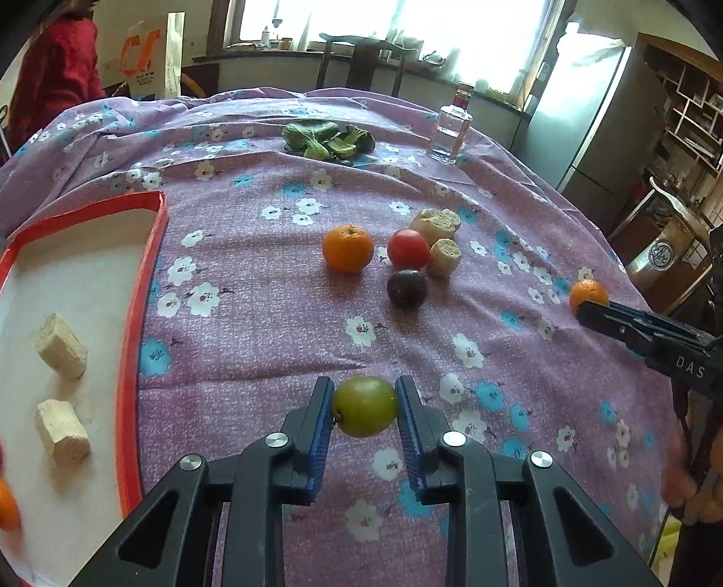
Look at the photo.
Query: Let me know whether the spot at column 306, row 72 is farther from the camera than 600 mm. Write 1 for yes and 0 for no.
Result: 1
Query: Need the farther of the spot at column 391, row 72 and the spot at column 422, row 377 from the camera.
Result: the spot at column 391, row 72
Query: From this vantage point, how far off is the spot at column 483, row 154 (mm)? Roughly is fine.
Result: 400 mm
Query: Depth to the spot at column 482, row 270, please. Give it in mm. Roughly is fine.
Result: 251 mm
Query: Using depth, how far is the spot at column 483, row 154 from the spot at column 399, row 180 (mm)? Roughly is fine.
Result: 193 mm
